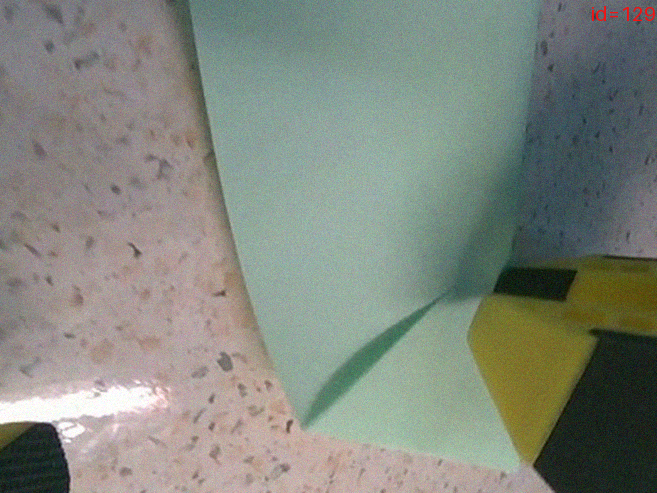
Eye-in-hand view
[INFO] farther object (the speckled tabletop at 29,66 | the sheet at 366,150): the sheet
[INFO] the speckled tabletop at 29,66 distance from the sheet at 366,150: 0.072 m
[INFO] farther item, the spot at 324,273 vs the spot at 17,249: the spot at 324,273
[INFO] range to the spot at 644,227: 0.270 m
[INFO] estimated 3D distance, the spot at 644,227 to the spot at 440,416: 0.136 m
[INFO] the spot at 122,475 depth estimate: 0.132 m
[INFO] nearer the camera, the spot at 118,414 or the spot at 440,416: the spot at 118,414
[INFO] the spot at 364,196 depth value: 0.150 m
